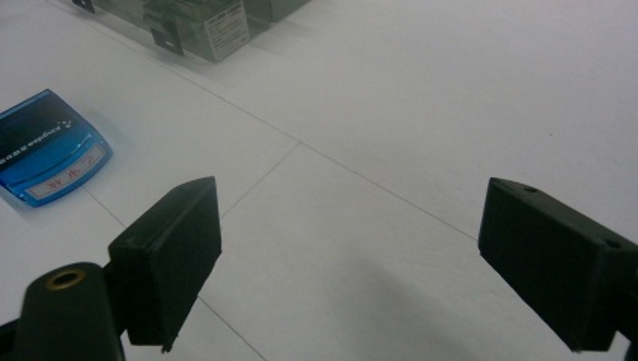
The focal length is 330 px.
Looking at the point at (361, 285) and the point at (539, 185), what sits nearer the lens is the point at (361, 285).
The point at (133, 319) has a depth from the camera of 66 mm.
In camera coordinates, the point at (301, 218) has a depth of 159 mm.
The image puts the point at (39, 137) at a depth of 169 mm.
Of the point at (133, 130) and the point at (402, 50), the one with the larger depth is the point at (402, 50).
